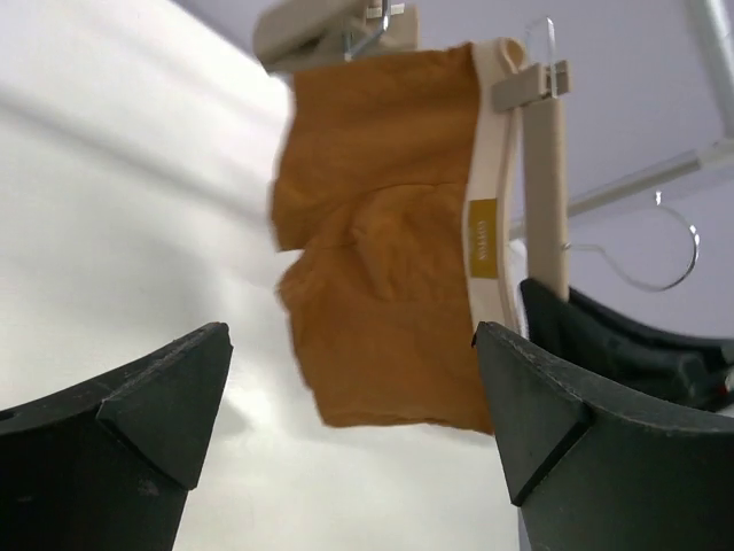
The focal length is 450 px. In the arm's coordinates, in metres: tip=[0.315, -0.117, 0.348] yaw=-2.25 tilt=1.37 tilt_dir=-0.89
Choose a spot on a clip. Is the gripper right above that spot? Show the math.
Clip: at (533, 80)
Going straight down, the gripper lands at: (78, 411)
Error right in the image ≈ 0.124 m
Error up in the image ≈ 0.180 m
Image right, in the arm's axes = (cos(yaw), sin(yaw)) = (cos(-2.25), sin(-2.25)) = (-0.628, -0.778)
Image up, in the arm's axes = (-sin(yaw), cos(yaw)) = (0.778, -0.628)
Move = error right · image right + error up · image up = 0.124 · (-0.628, -0.778) + 0.180 · (0.778, -0.628) = (0.062, -0.210) m
Target = tip + move = (0.315, -0.117) + (0.062, -0.210) = (0.377, -0.327) m
Distance to move = √(0.062² + (-0.210)²) = 0.219 m
Lined up (within 0.02 m)? 0.219 ≥ 0.02, so no
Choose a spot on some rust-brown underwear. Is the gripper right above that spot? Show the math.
Rust-brown underwear: at (384, 263)
Going straight down, the gripper lands at: (78, 411)
Error right in the image ≈ 0.136 m
Error up in the image ≈ 0.105 m
Image right, in the arm's axes = (cos(yaw), sin(yaw)) = (cos(-2.25), sin(-2.25)) = (-0.628, -0.778)
Image up, in the arm's axes = (-sin(yaw), cos(yaw)) = (0.778, -0.628)
Move = error right · image right + error up · image up = 0.136 · (-0.628, -0.778) + 0.105 · (0.778, -0.628) = (-0.004, -0.172) m
Target = tip + move = (0.315, -0.117) + (-0.004, -0.172) = (0.311, -0.289) m
Distance to move = √((-0.004)² + (-0.172)²) = 0.172 m
Lined up (within 0.02 m)? 0.172 ≥ 0.02, so no
